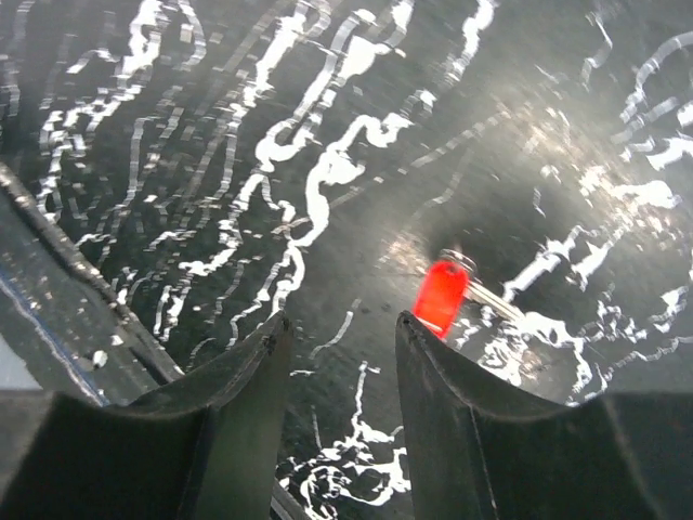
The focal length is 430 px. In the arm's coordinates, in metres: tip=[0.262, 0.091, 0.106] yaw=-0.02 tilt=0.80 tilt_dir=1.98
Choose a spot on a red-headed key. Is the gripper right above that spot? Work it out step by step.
Red-headed key: pixel (446, 282)
Where the gripper would land: (413, 275)
Offset right in the image ≈ 0.019 m
Offset up in the image ≈ -0.002 m
Image right, in the arm's axes = (cos(yaw), sin(yaw)) = (cos(-0.02), sin(-0.02)) = (1.000, -0.020)
Image up, in the arm's axes = (-sin(yaw), cos(yaw)) = (0.020, 1.000)
Move = offset right * image right + offset up * image up = 0.019 * (1.000, -0.020) + (-0.002) * (0.020, 1.000) = (0.019, -0.002) m
New position = tip + move = (0.262, 0.091) + (0.019, -0.002) = (0.281, 0.089) m
Distance to move = sqrt(0.019^2 + (-0.002)^2) = 0.019 m
Lined up (within 0.02 m)? 0.019 < 0.02, so yes
